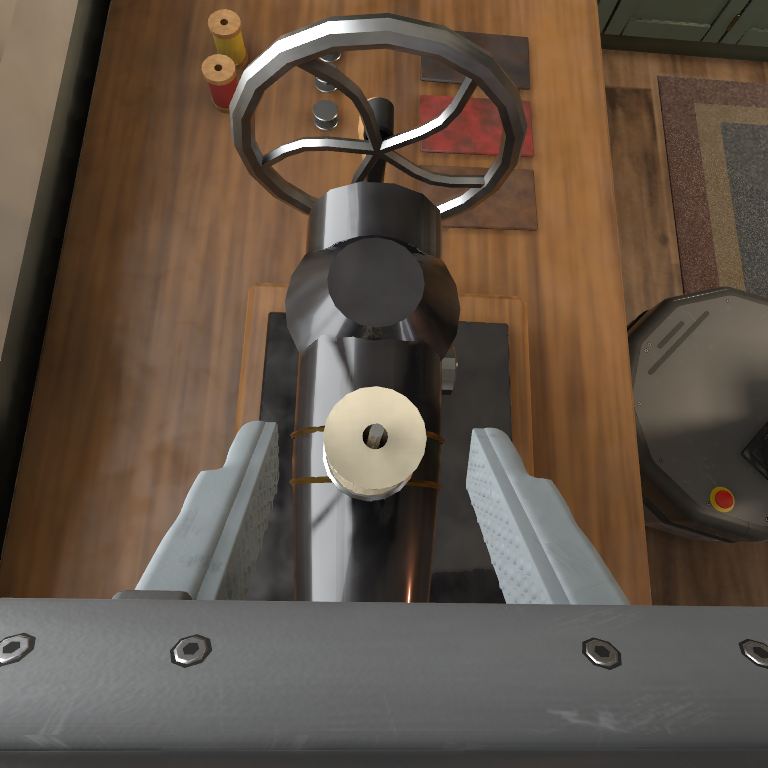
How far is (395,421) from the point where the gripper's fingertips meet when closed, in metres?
0.013

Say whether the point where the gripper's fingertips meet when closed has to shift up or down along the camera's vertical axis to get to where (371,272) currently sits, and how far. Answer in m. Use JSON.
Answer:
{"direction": "up", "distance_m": 0.067}

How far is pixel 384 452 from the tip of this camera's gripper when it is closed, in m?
0.004

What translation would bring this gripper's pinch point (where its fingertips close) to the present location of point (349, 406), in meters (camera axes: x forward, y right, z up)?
(0.006, -0.008, 0.014)

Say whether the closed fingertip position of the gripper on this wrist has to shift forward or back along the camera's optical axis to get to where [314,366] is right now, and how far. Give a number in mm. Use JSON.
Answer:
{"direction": "forward", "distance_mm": 64}

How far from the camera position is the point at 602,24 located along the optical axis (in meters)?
1.479

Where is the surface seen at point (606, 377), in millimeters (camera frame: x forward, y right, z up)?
(510, 211, 6)

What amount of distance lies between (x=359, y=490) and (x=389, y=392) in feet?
0.148

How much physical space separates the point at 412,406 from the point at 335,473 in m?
0.046

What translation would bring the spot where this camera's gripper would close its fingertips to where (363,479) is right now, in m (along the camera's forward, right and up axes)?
(0.001, -0.003, -0.008)

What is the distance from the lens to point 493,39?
597 mm

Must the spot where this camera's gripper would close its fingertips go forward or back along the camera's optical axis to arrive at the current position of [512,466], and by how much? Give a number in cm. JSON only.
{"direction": "back", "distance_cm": 2.4}

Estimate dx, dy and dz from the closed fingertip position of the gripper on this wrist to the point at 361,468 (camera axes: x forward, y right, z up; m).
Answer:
(0.001, -0.004, -0.005)

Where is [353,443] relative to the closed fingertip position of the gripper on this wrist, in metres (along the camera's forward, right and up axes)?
(0.003, -0.006, 0.003)

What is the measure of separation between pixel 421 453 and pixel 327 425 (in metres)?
0.030

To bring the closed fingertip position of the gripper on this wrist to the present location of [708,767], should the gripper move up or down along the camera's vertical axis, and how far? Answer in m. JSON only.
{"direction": "down", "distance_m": 0.017}

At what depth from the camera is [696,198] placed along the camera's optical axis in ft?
4.873

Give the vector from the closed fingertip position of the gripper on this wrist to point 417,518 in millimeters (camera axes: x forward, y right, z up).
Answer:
(50, 16, -32)

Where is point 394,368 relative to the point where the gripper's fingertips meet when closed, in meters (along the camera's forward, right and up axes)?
(0.055, 0.007, 0.027)

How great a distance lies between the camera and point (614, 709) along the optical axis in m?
0.060
